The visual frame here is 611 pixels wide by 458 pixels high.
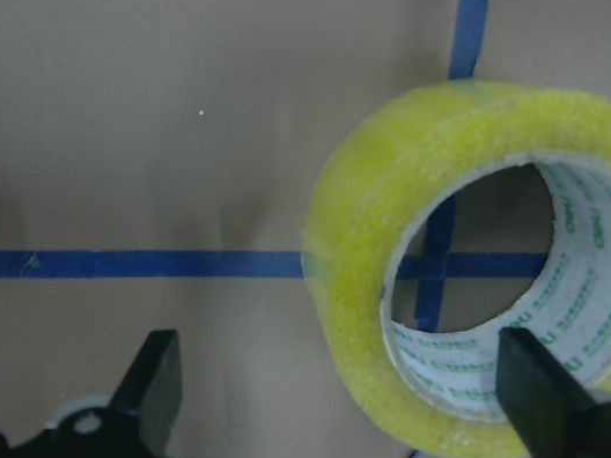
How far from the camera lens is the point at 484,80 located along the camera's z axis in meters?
0.179

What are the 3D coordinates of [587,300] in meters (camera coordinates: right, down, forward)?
(0.094, 0.024, 0.181)

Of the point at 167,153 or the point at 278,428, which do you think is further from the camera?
the point at 278,428

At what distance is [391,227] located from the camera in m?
0.136

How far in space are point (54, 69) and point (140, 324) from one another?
0.286ft

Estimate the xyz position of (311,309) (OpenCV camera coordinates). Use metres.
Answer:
(0.002, 0.029, 0.193)

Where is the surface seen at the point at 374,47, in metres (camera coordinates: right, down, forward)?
(0.022, -0.058, 0.172)

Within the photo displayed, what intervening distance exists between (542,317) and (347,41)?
11.7 cm

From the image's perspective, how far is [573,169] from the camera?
0.166 meters

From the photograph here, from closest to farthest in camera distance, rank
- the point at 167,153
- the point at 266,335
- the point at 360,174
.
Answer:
1. the point at 360,174
2. the point at 167,153
3. the point at 266,335

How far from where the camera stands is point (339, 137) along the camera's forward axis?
0.585ft

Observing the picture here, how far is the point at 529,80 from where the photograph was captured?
0.183 metres

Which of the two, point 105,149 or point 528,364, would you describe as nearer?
point 528,364

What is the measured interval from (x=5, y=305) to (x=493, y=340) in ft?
0.554

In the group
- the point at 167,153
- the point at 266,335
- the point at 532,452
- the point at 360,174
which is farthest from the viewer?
the point at 266,335

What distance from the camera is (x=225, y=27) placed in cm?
16.4

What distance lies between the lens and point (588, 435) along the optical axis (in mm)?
102

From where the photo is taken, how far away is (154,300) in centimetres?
18.4

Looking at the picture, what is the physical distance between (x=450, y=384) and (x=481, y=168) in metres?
0.071

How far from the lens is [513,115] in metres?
0.133

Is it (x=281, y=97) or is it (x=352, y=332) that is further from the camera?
(x=281, y=97)

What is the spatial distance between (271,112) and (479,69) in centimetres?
7.1

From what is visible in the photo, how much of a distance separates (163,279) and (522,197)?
0.129 metres
